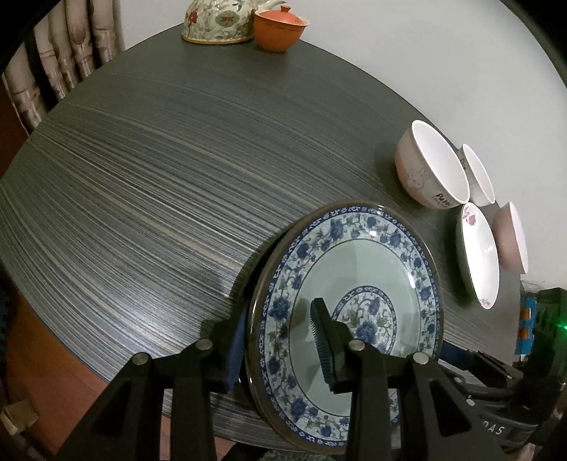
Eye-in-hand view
- depth of the spot at pixel column 364, row 327: 165 millimetres
- farther one between the spot at pixel column 299, row 172 and the spot at pixel column 258, row 64: The spot at pixel column 258, row 64
- the spot at pixel column 136, row 184 z distance from camera: 149 millimetres
